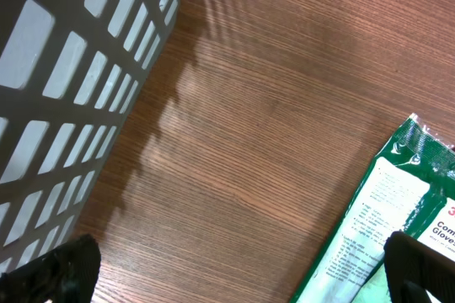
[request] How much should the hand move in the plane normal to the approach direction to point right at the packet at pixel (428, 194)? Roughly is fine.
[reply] right: 17 centimeters / down: 7 centimeters
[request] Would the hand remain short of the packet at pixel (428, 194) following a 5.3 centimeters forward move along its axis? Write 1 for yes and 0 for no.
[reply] 1
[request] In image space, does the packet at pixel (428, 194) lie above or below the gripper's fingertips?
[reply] above
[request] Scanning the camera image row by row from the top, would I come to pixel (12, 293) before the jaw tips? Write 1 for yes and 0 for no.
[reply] 0
